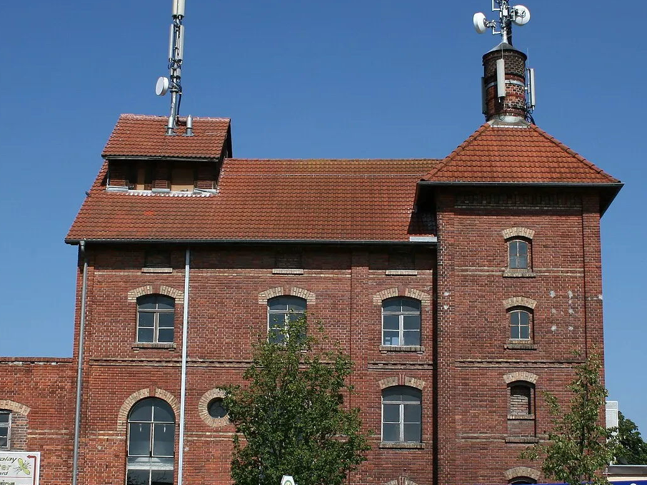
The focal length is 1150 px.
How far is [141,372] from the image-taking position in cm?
3250

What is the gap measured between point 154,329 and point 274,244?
4.21m

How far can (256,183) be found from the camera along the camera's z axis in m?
35.8

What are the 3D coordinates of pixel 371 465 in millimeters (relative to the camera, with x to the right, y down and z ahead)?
(1335, 6150, 31631)

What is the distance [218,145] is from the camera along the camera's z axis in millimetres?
35354

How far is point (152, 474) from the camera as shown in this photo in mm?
31787

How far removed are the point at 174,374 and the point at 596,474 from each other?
1307cm

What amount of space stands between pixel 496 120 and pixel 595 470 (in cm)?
1479

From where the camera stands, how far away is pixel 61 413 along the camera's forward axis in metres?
32.3

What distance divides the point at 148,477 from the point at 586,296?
1316cm

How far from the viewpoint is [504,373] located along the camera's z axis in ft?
103

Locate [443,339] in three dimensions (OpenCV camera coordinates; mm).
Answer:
(3296, 2670, 31778)

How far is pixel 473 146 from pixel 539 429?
8.45 meters

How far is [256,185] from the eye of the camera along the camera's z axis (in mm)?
35689

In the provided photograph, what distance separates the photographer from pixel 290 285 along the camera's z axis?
3303cm

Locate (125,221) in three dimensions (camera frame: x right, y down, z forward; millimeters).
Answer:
(-5775, -617, 33720)

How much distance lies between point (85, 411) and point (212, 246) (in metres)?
5.89

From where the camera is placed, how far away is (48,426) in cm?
3216
